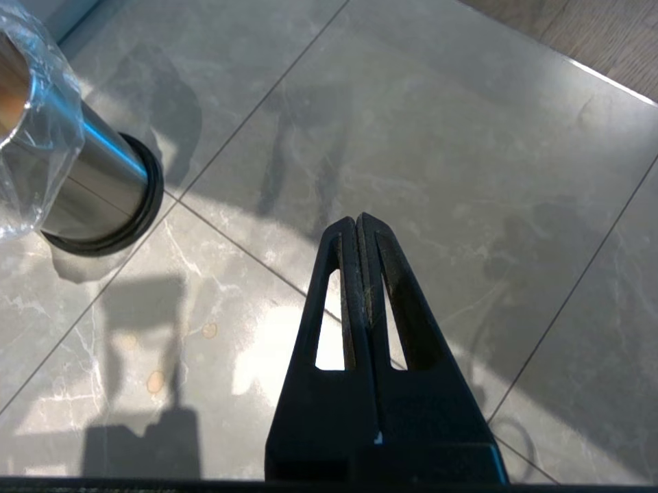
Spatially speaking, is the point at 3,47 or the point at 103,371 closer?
the point at 3,47

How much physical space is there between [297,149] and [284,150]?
0.84 inches

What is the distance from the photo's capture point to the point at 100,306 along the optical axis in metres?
0.707

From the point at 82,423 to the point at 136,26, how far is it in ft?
2.354

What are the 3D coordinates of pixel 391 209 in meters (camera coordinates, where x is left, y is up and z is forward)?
(-0.101, 0.058, 0.713)

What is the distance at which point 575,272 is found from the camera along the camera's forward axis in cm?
66.7

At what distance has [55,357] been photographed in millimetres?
690

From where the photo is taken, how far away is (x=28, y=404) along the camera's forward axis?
0.674 meters

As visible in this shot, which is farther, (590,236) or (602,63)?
(602,63)

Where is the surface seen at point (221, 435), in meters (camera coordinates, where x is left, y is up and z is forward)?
(0.160, -0.280, 0.644)

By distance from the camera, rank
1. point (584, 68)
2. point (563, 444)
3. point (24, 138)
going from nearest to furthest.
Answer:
1. point (24, 138)
2. point (563, 444)
3. point (584, 68)

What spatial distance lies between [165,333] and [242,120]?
0.386m

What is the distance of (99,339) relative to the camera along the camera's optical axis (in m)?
0.693

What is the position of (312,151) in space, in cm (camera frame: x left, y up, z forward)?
(2.7, 16.1, 74.9)

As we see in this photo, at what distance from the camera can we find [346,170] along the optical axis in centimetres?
73.6

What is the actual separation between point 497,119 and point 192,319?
600mm

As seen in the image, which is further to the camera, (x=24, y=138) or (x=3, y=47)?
(x=3, y=47)

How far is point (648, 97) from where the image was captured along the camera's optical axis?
73.5 cm

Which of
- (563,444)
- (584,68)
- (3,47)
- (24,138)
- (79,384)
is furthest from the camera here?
(584,68)

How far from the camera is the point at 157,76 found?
806 millimetres

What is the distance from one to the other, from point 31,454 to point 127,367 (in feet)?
0.629

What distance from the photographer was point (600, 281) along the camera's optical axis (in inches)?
26.08

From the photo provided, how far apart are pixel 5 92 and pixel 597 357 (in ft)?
2.979
